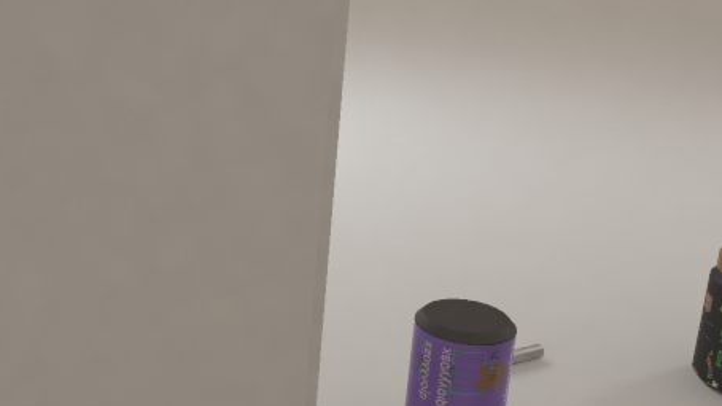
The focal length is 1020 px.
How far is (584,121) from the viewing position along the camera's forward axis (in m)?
1.752

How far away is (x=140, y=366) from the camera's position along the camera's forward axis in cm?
47.0

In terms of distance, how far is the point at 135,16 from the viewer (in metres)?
0.421

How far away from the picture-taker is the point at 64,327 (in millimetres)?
451

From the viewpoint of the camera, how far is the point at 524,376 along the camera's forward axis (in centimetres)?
79.1

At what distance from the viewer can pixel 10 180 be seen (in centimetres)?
42.3
